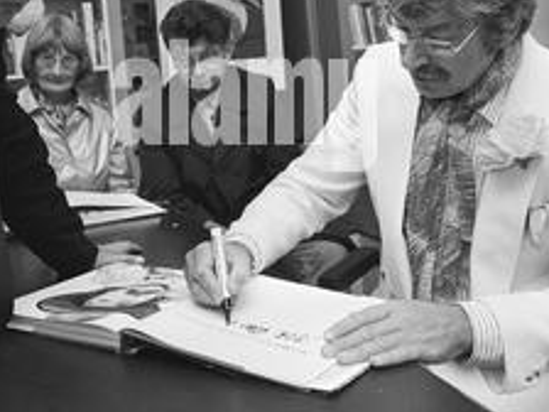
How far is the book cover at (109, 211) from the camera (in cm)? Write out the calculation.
Endpoints: (73, 208), (162, 209)
Physical span ≈ 18.8 cm
Apparent span = √((162 − 73)² + (209 − 208)²) = 89 px
Focal length ≈ 860 px
Depth = focal length × physical span ÷ apparent span = 860 × 18.8 ÷ 89 = 181.7 cm
